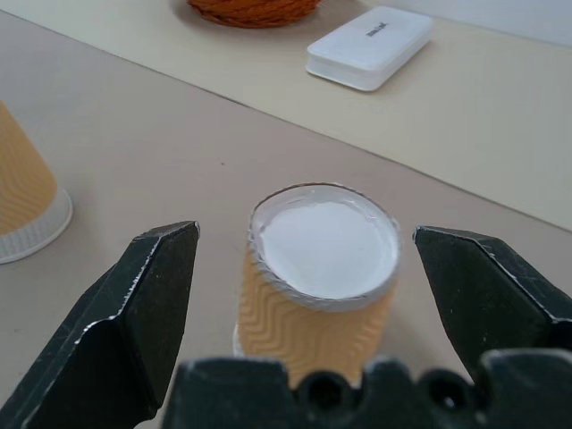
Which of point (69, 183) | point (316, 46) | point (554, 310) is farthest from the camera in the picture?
point (316, 46)

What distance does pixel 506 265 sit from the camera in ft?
0.224

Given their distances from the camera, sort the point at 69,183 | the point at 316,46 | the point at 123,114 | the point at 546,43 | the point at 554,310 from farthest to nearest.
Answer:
the point at 546,43, the point at 316,46, the point at 123,114, the point at 69,183, the point at 554,310

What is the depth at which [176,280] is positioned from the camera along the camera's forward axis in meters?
0.081

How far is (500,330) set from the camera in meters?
0.068

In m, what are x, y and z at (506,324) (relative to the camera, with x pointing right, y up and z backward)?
(0.042, -0.021, -0.066)

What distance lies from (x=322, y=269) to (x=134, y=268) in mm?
61

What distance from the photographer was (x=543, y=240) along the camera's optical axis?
0.234 metres

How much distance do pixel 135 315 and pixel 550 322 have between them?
0.070 m

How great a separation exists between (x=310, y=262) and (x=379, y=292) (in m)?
0.023

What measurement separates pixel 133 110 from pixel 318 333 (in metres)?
0.288

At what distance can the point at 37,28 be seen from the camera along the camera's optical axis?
45.4 centimetres

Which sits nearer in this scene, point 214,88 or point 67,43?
point 214,88

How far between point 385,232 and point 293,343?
49 millimetres

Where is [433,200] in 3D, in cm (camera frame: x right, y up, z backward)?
(11.0, 0.7, -25.7)

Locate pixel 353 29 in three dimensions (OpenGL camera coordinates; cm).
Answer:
(8.5, 21.8, -42.7)

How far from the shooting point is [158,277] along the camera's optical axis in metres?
0.070

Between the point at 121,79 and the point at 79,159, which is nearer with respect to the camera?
the point at 79,159

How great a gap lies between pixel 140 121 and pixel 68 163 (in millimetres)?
73

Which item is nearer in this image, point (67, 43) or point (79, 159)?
point (79, 159)

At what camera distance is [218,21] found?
467 mm

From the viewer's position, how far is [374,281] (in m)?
0.106

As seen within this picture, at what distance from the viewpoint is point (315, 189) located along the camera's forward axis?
0.130m
